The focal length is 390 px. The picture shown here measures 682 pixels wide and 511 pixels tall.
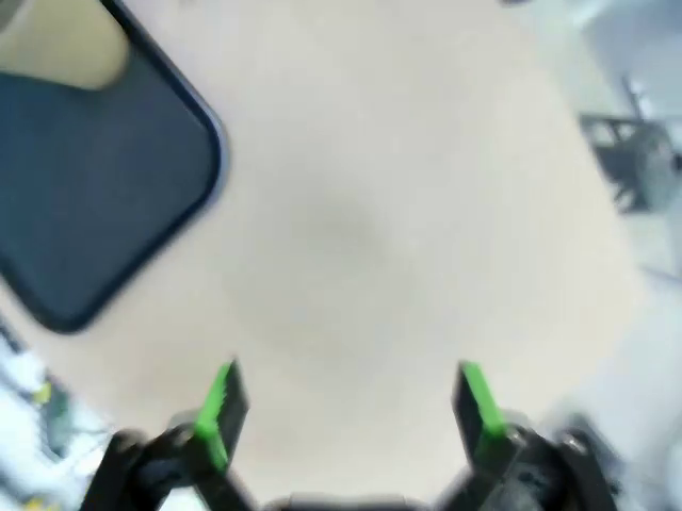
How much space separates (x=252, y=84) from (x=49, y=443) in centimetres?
60.9

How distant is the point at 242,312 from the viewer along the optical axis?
32.8 cm

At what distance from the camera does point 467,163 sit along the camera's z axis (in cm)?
32.1

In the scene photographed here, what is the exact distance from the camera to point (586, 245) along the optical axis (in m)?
0.36

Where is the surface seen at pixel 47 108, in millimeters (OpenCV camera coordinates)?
(-265, -144, 252)

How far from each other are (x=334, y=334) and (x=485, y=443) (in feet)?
0.83

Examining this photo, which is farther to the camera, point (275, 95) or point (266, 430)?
point (266, 430)

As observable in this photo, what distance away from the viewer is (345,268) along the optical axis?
33.0 cm

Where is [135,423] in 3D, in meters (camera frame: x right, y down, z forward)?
(-0.218, 0.163, 0.343)

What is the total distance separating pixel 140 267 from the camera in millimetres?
301

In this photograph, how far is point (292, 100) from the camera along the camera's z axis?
0.946 feet

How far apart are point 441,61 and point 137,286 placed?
0.33m

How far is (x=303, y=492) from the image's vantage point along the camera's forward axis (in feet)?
1.30

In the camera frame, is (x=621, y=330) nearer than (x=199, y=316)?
No

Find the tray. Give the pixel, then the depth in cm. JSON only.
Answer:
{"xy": [107, 192], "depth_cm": 28.1}

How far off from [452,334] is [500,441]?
0.28 metres

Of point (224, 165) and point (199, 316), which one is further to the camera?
point (199, 316)

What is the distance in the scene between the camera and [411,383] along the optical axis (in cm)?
37.2
